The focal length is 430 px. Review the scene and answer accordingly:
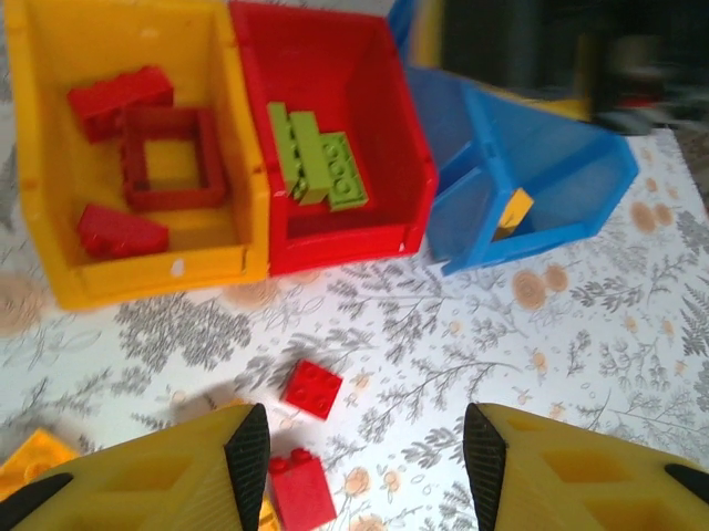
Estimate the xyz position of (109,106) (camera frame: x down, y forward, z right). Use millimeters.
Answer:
(-103, 275, -161)

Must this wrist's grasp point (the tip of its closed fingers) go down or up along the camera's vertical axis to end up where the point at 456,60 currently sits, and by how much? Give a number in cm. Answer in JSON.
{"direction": "up", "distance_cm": 10.5}

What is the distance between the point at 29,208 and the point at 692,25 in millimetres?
268

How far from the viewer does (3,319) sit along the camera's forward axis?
0.25 m

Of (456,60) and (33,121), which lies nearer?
(456,60)

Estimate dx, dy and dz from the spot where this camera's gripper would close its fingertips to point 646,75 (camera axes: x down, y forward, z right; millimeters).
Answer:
(-91, 33, 84)

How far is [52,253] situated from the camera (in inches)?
8.68

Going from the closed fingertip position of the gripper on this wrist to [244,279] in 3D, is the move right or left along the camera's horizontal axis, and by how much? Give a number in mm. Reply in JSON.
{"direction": "left", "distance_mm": 76}

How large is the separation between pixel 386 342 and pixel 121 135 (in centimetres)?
24.6

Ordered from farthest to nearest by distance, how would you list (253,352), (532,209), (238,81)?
(532,209)
(253,352)
(238,81)

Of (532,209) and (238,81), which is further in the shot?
(532,209)

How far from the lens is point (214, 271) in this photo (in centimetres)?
27.2

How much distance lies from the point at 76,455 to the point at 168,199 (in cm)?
15.9

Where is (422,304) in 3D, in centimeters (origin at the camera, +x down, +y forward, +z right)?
(3.2, 36.4, 5.4)

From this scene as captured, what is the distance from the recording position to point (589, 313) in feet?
1.43

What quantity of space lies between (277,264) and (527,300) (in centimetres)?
24.9

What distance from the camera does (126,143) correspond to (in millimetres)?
275

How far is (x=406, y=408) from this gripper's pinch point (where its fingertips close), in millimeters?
254

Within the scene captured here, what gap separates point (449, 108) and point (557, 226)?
0.582 feet

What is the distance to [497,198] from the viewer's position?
0.28 meters

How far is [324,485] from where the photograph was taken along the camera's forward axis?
0.27m

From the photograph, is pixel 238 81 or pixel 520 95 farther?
pixel 238 81

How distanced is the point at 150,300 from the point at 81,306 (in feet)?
0.15

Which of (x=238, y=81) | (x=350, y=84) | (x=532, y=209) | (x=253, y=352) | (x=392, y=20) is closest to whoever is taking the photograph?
(x=238, y=81)

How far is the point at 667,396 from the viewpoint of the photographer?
17.49 inches

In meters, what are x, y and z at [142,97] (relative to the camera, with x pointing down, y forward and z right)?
(-0.113, 0.286, -0.144)

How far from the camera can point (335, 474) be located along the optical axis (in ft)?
0.98
